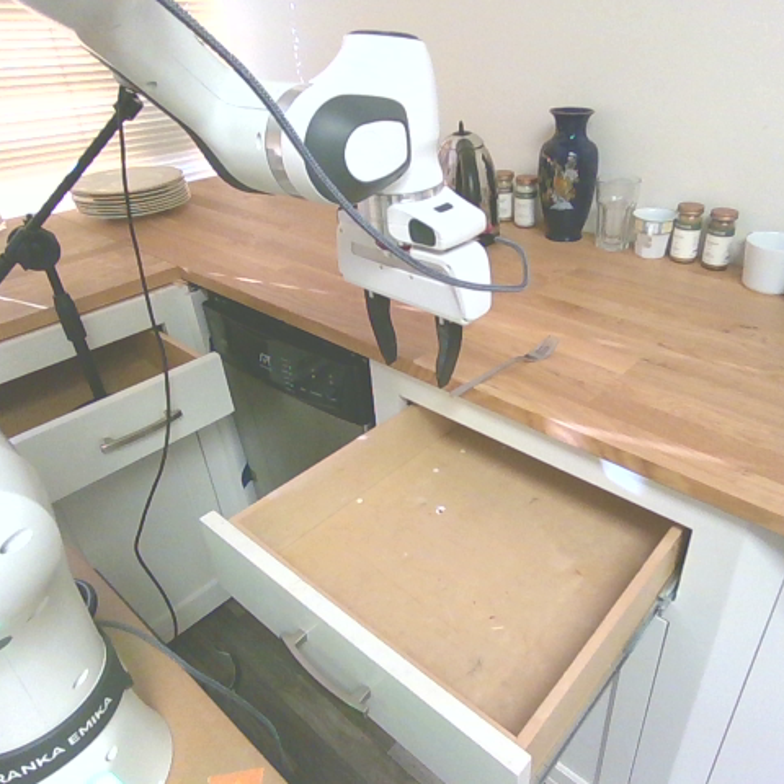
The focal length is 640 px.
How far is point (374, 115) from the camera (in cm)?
50.7
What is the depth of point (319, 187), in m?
0.514
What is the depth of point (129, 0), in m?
0.363
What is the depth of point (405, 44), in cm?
54.0
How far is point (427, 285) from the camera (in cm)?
64.8
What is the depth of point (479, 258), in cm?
61.6
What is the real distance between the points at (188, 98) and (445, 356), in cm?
33.5
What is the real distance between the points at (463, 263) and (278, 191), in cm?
17.6
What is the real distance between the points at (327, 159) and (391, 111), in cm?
7.1
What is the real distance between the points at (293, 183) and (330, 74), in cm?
9.3
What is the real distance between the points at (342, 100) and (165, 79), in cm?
13.4
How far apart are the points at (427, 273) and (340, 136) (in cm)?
17.8
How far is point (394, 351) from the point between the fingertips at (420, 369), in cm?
4.2
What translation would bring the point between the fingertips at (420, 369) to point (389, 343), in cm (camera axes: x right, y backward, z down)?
-3.7, -0.4, -3.1
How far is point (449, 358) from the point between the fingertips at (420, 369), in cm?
6.4
